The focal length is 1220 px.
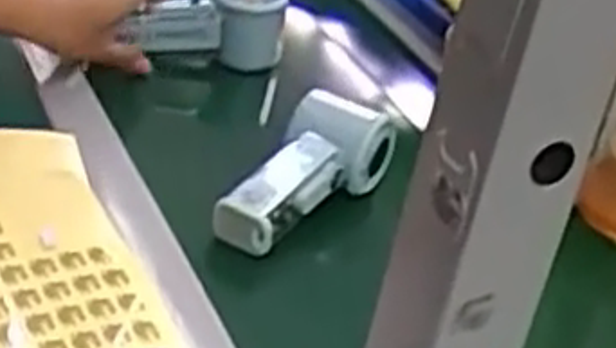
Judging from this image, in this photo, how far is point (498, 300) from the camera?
16.22 inches

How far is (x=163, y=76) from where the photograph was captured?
1003 mm

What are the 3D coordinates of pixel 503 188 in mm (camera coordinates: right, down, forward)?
(60, 4, 384)

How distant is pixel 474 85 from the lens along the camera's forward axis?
376 millimetres

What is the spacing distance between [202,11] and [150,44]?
0.162 ft

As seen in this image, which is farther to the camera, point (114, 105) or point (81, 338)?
point (114, 105)

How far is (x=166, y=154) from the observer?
42.61 inches

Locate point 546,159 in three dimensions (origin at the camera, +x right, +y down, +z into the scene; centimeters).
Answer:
(7.3, -0.5, 38.4)

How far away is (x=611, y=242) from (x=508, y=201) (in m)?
0.510

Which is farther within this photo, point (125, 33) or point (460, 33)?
point (125, 33)

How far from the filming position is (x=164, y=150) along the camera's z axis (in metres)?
1.077

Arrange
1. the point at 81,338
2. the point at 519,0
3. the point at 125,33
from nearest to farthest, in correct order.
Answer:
the point at 519,0
the point at 81,338
the point at 125,33

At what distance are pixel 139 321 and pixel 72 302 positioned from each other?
0.042m

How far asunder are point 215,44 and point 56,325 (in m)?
0.396

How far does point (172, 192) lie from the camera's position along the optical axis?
1123 millimetres

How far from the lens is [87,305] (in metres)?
0.658

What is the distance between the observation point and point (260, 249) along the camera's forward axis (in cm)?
76.7

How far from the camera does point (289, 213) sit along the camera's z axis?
790 mm

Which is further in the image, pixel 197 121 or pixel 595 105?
pixel 197 121

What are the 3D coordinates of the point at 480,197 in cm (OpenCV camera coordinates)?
(5.3, 0.7, 38.3)

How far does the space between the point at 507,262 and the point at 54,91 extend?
1.976 feet

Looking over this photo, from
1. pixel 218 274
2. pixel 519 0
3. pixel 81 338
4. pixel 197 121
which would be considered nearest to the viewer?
pixel 519 0

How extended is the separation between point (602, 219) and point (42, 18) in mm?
433
